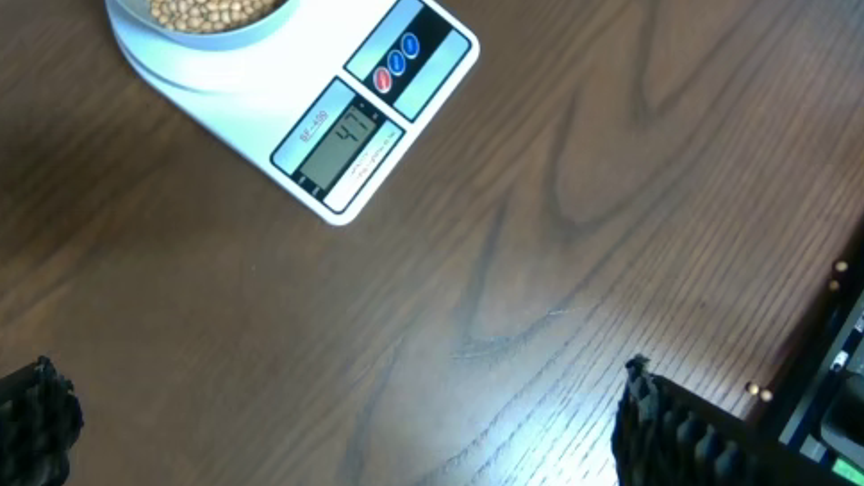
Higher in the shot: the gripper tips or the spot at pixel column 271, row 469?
In the shot, the gripper tips appear higher than the spot at pixel column 271, row 469.
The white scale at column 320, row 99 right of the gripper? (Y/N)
N
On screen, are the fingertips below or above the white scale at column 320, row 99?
In the image, the fingertips are below the white scale at column 320, row 99.
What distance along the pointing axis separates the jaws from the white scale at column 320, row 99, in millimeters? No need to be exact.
Looks like 274 mm.
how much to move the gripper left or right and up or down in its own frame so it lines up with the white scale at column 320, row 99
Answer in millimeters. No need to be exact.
It's 18 mm left and 29 mm down in the gripper's frame.
